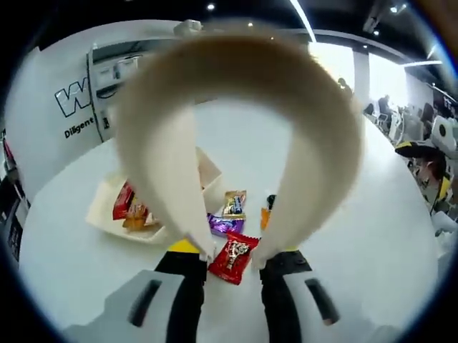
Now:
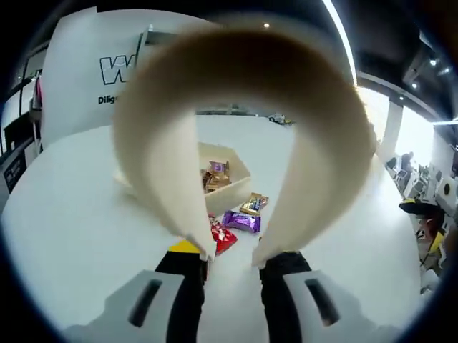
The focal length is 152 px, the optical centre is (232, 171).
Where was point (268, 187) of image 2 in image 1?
[248, 176]
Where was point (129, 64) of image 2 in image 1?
[84, 88]
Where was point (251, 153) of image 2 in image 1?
[222, 141]
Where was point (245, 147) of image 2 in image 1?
[214, 136]
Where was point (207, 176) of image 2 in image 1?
hidden
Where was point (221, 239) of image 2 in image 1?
hidden
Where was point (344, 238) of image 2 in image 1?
[347, 211]
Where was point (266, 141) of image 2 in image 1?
[235, 122]
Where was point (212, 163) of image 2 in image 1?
hidden
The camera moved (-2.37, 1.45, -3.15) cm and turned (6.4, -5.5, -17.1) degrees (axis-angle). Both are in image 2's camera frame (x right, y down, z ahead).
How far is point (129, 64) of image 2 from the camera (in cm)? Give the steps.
Same point in image 1: (84, 88)
Lens distortion: too large to triangulate
Depth: about 138.4 cm
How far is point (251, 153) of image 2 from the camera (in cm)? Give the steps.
Same point in image 1: (222, 141)
Lens distortion: small
Corrected for the turn = (222, 141) rotated by (-6.4, 5.5, 17.1) degrees = (243, 159)
Parallax in x = 243 - 251 = -8 px, too small to triangulate
Depth: about 39.0 cm
